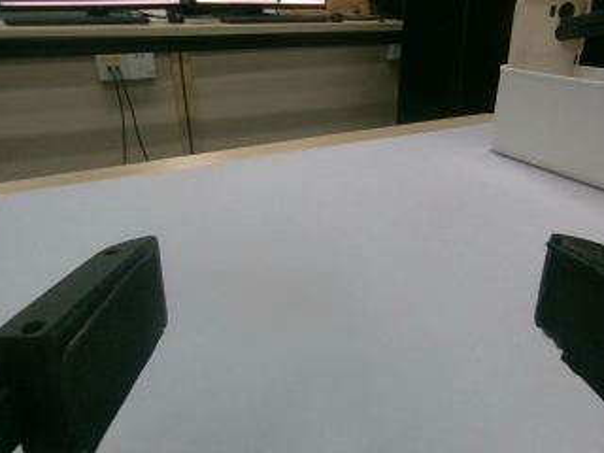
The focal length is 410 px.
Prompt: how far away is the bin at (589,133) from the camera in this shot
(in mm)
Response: Roughly 374 mm from the viewpoint.

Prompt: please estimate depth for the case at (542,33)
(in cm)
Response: The case at (542,33) sits about 45 cm away.

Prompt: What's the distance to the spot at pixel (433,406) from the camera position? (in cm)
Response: Roughly 18 cm.

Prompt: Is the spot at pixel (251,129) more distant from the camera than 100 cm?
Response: yes

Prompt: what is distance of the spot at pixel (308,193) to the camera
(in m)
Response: Looks like 0.37 m.

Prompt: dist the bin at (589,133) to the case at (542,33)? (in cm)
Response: They're about 15 cm apart.

